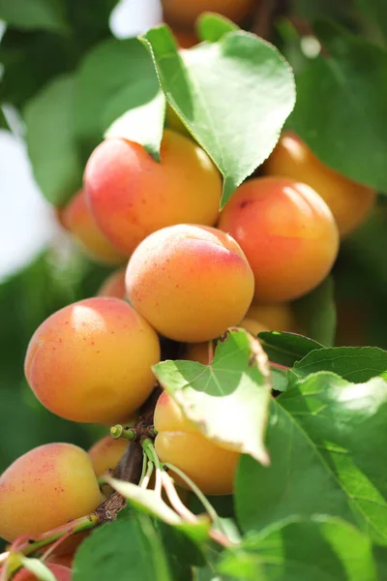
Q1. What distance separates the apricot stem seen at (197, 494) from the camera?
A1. 0.323 m

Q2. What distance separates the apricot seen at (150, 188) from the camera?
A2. 0.384 m

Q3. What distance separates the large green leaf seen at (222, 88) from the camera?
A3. 0.386 m

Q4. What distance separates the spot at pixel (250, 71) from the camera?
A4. 0.392 m

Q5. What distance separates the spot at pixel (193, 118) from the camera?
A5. 0.368 m

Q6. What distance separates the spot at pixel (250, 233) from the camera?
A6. 0.383 m

